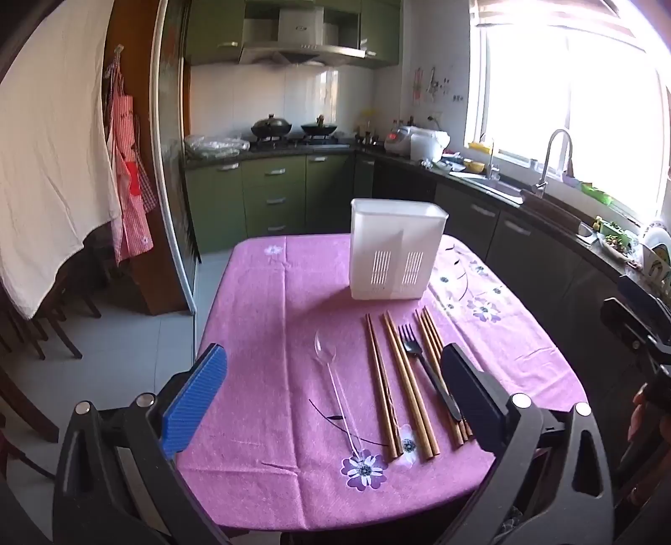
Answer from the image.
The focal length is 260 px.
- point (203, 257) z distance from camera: 184.7 centimeters
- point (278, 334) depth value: 36.5 centimeters
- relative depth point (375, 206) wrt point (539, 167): -67.0 centimeters
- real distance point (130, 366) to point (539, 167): 258.1 centimeters
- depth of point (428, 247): 38.3 centimeters
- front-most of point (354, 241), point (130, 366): point (354, 241)
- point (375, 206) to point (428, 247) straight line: 10.5 centimeters
